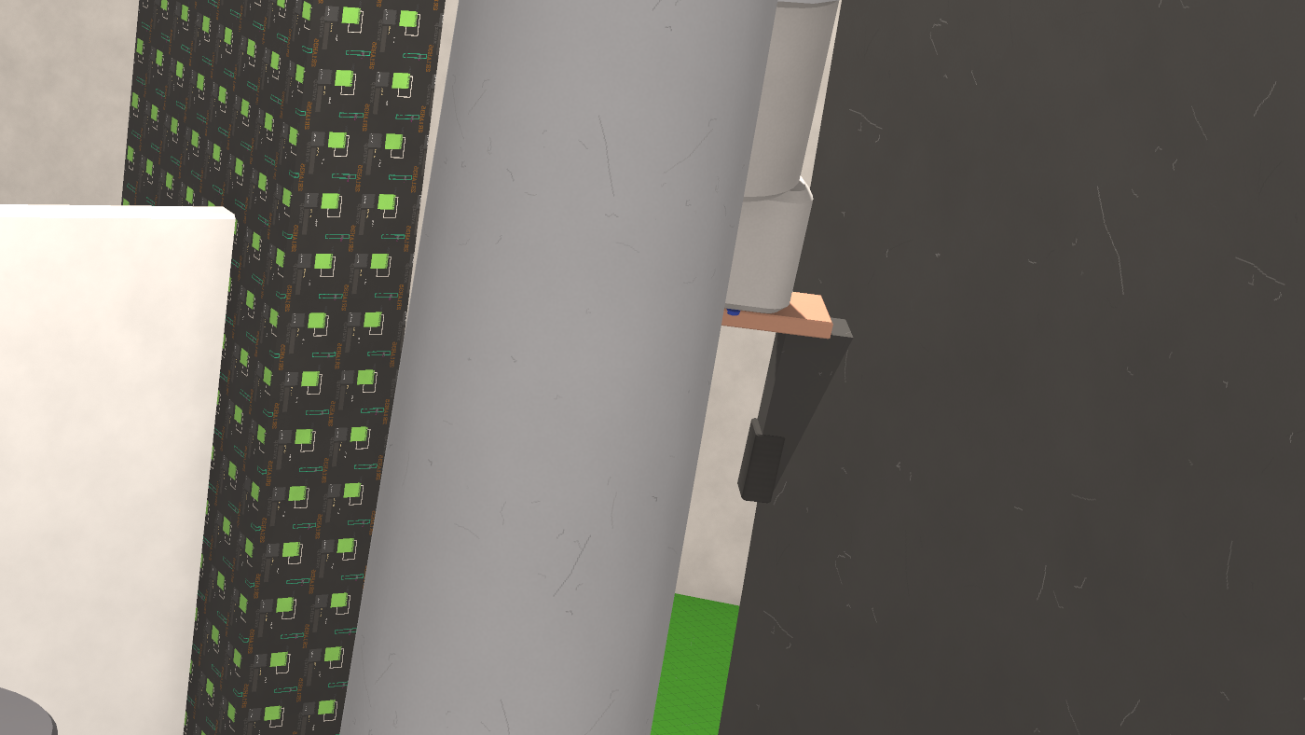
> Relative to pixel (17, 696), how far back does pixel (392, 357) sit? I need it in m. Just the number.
1.52
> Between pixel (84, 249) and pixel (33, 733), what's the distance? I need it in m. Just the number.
1.54
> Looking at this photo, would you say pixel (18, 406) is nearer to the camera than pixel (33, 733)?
no
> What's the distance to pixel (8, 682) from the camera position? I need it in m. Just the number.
2.47
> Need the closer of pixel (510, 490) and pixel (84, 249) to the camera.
pixel (510, 490)
